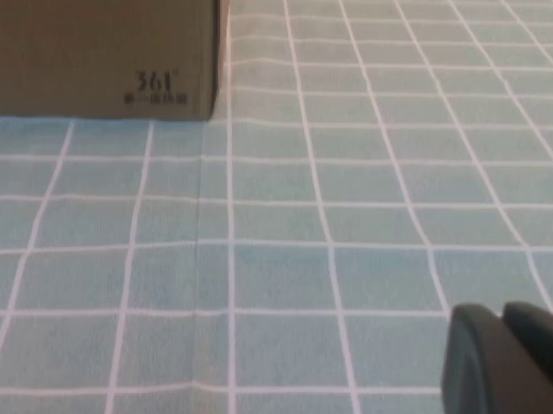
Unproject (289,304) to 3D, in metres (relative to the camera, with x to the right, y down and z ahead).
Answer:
(0.006, 0.044, 0.292)

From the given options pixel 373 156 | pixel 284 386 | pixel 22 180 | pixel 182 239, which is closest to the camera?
pixel 284 386

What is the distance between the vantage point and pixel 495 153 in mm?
399

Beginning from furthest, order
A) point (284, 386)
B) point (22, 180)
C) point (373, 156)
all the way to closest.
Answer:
point (373, 156), point (22, 180), point (284, 386)

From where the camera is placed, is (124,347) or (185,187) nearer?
(124,347)

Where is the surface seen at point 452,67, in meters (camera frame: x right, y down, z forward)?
(0.129, -0.102, 0.486)

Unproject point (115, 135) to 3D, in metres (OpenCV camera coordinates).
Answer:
(-0.098, -0.044, 0.391)

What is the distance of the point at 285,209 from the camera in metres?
0.34

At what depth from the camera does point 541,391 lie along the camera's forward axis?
0.09 metres

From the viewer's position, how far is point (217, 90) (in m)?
0.42

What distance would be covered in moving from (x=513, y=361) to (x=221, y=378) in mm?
181

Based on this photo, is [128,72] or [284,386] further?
[128,72]

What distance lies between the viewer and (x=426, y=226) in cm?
34.1

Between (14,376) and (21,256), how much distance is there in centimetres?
7.0

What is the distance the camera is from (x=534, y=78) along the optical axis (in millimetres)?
479

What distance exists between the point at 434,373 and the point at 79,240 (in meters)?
0.18

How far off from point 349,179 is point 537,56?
23.1 centimetres

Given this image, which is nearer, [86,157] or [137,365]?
[137,365]

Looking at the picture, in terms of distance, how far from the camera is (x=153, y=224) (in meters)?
0.33

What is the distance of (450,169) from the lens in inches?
15.10

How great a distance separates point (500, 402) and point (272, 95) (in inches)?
14.66

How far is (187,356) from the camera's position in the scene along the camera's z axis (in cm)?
26.6

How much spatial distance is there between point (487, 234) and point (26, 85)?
0.28 m
